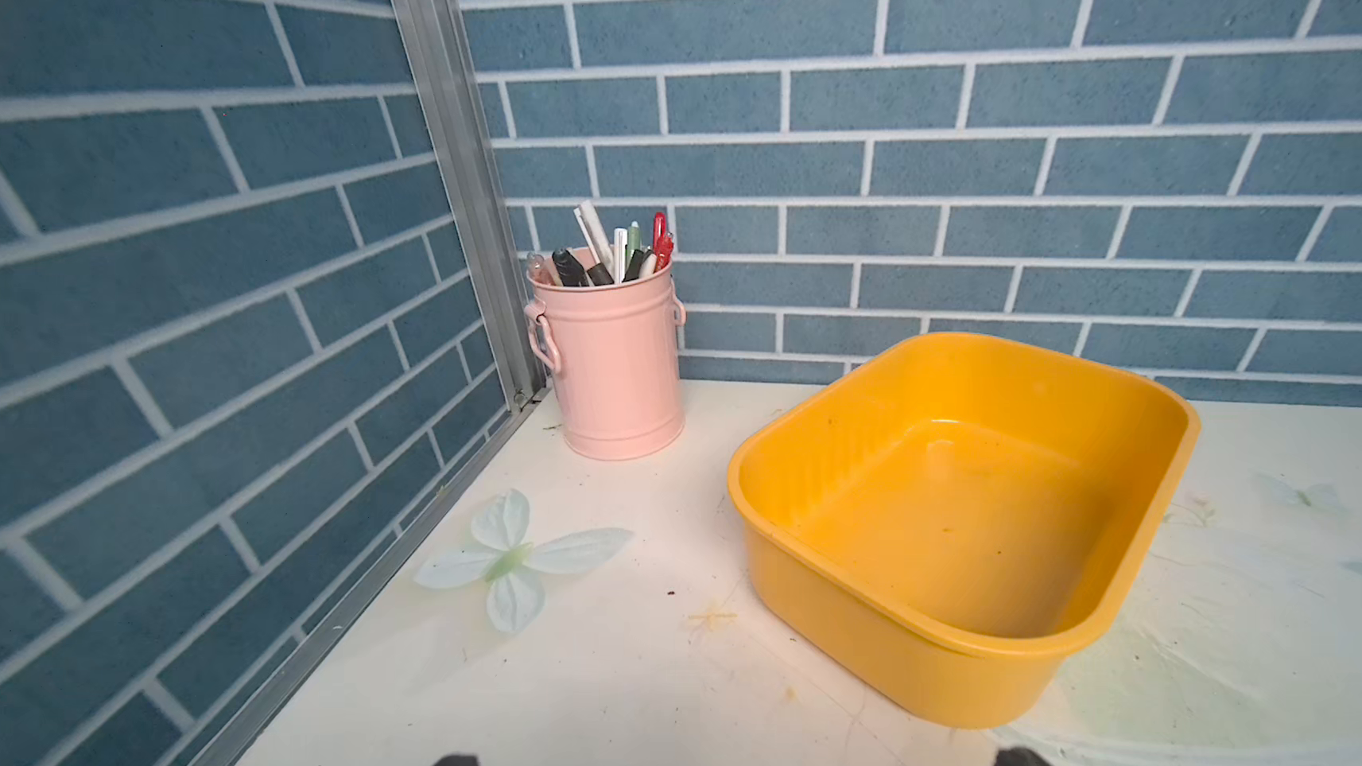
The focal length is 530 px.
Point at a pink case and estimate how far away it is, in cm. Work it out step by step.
Position in the image: (605, 327)
Edges: (603, 286), (618, 459)
Apparent span = sqrt((618 - 603)^2 + (459 - 286)^2) = 174 px
Actual span ≈ 11.3 cm
Depth = focal length * actual span / apparent span = 530 * 11.3 / 174 = 34.4 cm
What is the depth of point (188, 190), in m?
0.257
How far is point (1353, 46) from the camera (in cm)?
32.4
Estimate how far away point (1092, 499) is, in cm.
32.8
